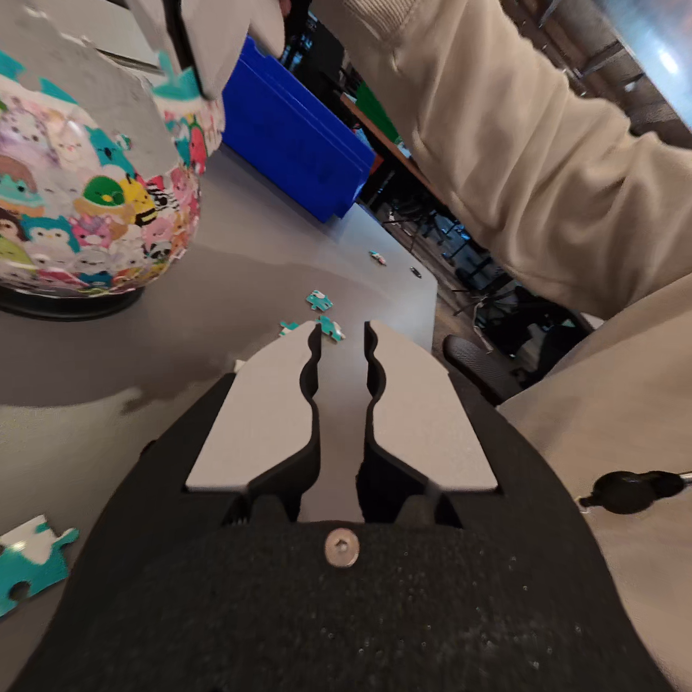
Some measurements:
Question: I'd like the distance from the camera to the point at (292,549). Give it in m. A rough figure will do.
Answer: 0.05 meters from the camera.

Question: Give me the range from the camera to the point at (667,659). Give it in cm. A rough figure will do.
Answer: The camera is 16 centimeters from the point at (667,659).

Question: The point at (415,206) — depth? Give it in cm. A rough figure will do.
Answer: Close to 291 centimeters.

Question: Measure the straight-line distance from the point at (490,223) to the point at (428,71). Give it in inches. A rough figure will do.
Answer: Estimated: 6 inches.

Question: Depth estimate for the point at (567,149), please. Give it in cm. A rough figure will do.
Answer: Estimated at 26 centimeters.

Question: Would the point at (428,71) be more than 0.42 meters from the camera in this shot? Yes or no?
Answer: No.

